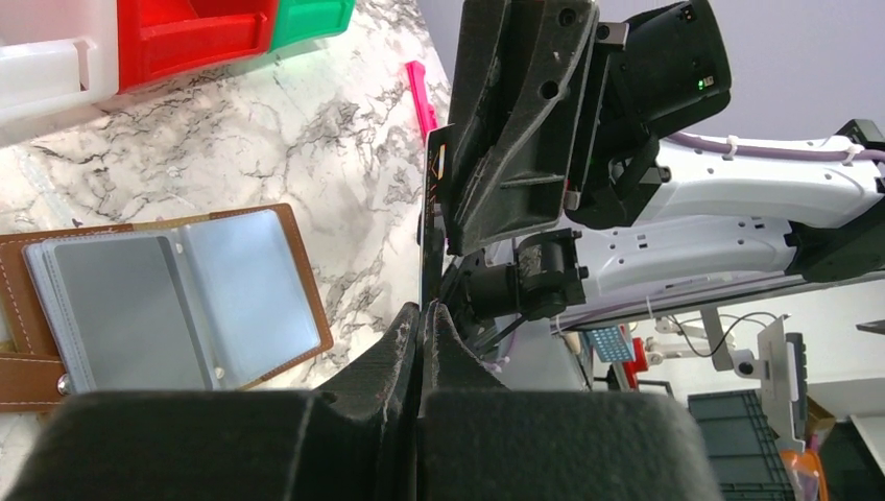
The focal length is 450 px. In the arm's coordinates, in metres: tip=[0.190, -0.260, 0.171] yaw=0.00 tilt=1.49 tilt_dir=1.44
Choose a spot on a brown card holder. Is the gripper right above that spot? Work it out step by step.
Brown card holder: at (31, 367)
Where the gripper would land: (163, 380)
Gap right in the image ≈ -0.050 m
Gap up in the image ≈ -0.007 m (as if seen from straight overhead; perspective puts the point's pixel above the landing spot)
Image right, in the arm's axes = (cos(yaw), sin(yaw)) = (cos(0.00), sin(0.00)) = (1.000, 0.000)
Image up, in the arm's axes = (-sin(yaw), cos(yaw)) = (0.000, 1.000)
Move = gap right · image right + gap up · image up = -0.050 · (1.000, 0.000) + (-0.007) · (0.000, 1.000) = (-0.050, -0.007) m
Target = tip + move = (0.190, -0.260) + (-0.050, -0.007) = (0.140, -0.267) m
Length of the move = √((-0.050)² + (-0.007)²) = 0.050 m
Lined up (within 0.02 m)? 0.050 ≥ 0.02, so no
